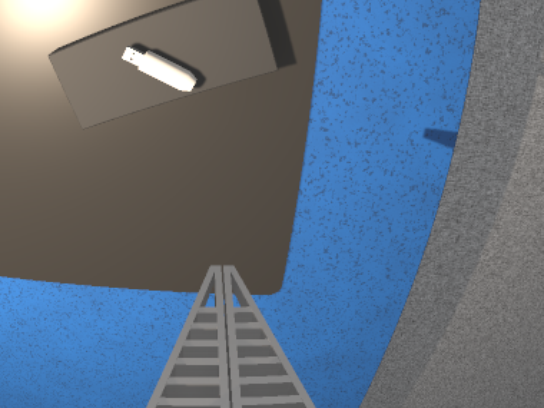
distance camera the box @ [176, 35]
23.7 cm.
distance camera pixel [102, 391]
49.2 cm.
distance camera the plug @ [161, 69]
23.7 cm.
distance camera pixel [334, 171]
32.8 cm.
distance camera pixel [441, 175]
34.0 cm.
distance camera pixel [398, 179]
33.8 cm.
